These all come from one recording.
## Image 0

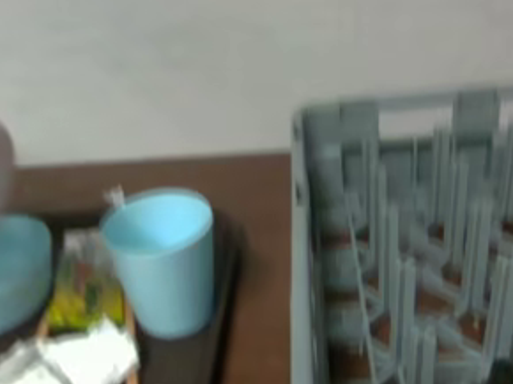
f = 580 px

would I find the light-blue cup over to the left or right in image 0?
Left.

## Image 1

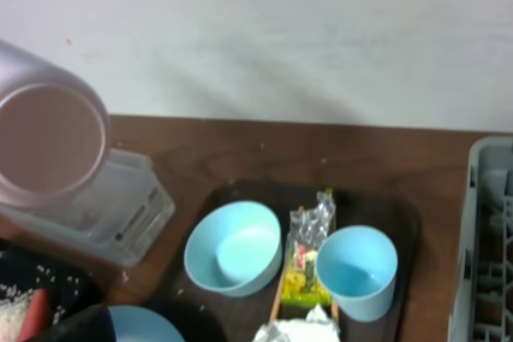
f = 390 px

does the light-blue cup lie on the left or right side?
Right.

